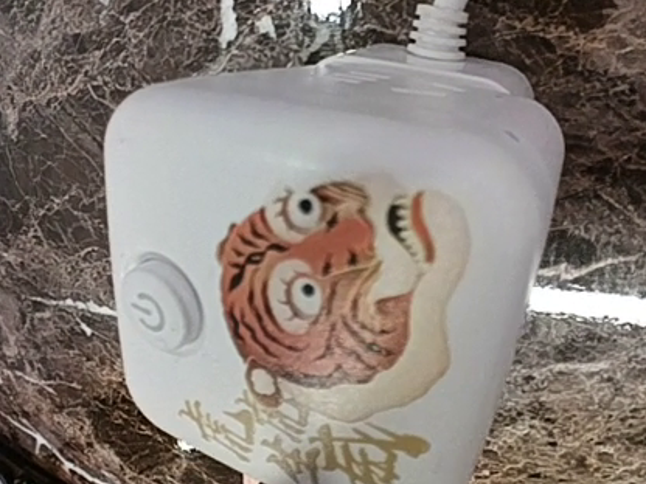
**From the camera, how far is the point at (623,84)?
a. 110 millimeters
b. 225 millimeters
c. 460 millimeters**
a. 110 millimeters

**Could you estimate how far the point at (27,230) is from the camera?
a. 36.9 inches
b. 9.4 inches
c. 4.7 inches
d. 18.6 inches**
b. 9.4 inches

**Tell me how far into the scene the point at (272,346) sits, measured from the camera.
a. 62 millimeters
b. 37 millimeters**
a. 62 millimeters

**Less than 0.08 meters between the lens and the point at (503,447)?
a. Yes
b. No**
b. No

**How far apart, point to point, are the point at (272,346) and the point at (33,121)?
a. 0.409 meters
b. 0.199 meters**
b. 0.199 meters

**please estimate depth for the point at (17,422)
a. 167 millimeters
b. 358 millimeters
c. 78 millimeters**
b. 358 millimeters

